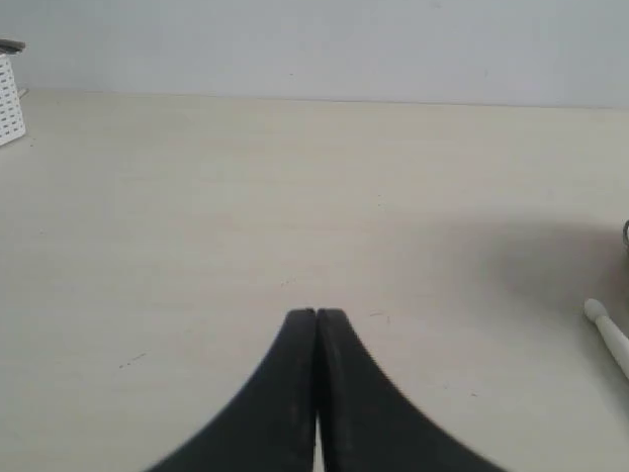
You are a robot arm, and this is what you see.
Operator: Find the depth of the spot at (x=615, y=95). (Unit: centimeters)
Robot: 65.9 centimeters
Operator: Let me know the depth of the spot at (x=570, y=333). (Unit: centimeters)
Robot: 35.3 centimeters
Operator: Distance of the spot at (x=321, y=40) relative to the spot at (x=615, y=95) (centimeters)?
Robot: 39.6 centimeters
